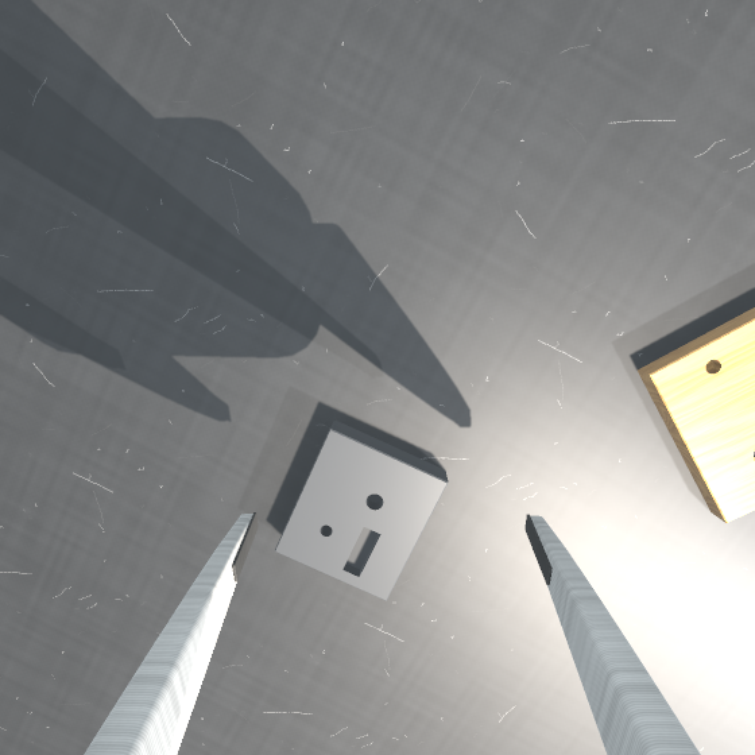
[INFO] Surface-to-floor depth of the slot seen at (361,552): 0.005 metres
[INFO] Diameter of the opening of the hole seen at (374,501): 0.007 metres
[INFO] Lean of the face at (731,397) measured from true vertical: 90 degrees
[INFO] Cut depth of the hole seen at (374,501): 0.007 metres
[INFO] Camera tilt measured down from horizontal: 79 degrees
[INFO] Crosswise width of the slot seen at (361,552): 0.008 metres
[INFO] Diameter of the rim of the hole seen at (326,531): 0.005 metres
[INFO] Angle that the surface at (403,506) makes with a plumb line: 90 degrees
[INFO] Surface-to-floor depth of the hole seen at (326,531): 0.008 metres
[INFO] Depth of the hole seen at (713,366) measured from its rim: 0.004 metres
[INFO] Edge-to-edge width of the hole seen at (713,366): 0.006 metres
